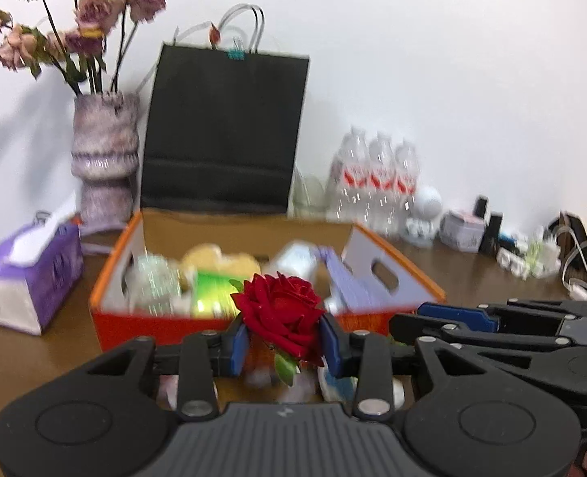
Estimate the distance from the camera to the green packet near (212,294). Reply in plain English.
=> Roughly 23.9 cm.
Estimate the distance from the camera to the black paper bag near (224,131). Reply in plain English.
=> Roughly 45.1 cm.
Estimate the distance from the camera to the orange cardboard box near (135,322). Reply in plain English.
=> Roughly 19.0 cm.
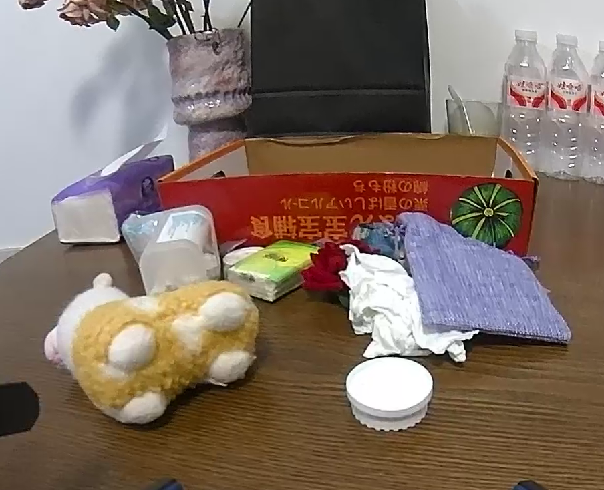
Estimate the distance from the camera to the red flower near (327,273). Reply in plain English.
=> Roughly 32.5 cm.
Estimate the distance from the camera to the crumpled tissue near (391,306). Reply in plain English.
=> Roughly 27.5 cm.
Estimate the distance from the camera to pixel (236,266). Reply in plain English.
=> Roughly 36.2 cm.
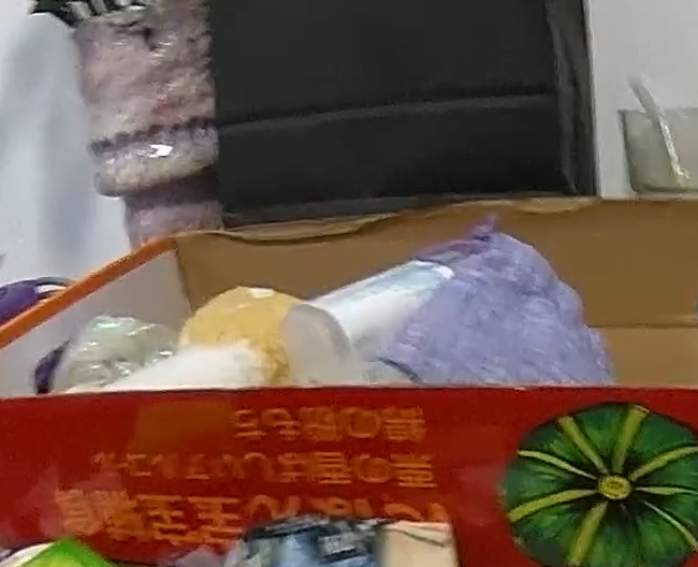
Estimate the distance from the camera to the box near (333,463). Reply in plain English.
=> Roughly 21.9 cm.
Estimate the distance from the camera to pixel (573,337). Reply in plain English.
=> Roughly 29.0 cm.
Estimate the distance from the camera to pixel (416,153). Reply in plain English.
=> Roughly 51.0 cm.
